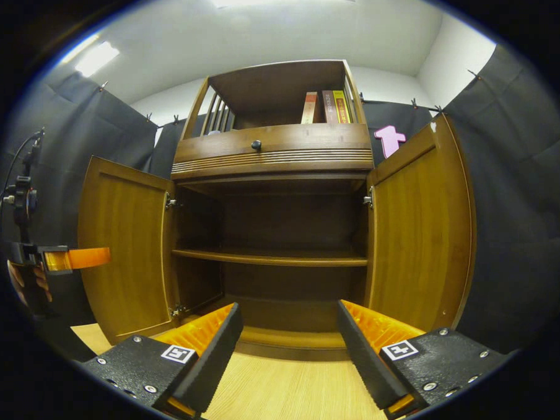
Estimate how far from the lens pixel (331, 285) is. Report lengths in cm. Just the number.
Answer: 76.8
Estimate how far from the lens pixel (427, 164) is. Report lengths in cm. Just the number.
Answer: 20.0
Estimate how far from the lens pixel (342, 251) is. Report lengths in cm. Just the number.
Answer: 67.2
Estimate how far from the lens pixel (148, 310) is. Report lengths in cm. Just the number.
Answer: 39.3
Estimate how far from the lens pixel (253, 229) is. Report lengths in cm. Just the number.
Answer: 87.4
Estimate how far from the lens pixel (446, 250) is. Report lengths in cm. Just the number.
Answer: 15.8
